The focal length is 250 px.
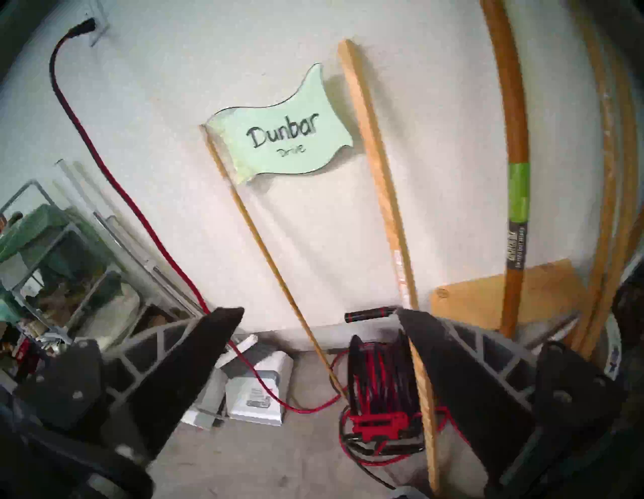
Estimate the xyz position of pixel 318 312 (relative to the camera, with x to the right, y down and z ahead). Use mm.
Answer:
(-7, 196, 768)

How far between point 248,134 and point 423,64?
30.6 centimetres

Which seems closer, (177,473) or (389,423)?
(389,423)

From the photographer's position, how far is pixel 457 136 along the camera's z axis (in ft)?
1.245

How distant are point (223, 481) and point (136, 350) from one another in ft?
3.789

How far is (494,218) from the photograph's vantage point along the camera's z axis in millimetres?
474

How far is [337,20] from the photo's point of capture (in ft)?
0.975

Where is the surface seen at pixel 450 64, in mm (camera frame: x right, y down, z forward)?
(192, -276, 311)

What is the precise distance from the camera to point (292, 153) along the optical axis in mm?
427

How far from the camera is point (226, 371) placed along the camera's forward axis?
100.6 centimetres

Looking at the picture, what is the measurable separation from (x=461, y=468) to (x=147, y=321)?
1.129m

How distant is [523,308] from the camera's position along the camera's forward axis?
1.656 feet

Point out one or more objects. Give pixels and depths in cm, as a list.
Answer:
- thin square-edged wooden stick [379,181]: 35.6 cm

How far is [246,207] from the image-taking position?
53.1 centimetres

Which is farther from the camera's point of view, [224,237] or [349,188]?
[224,237]

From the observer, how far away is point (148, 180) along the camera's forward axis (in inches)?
20.65

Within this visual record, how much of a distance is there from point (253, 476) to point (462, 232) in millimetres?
1056

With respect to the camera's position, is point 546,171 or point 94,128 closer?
point 546,171
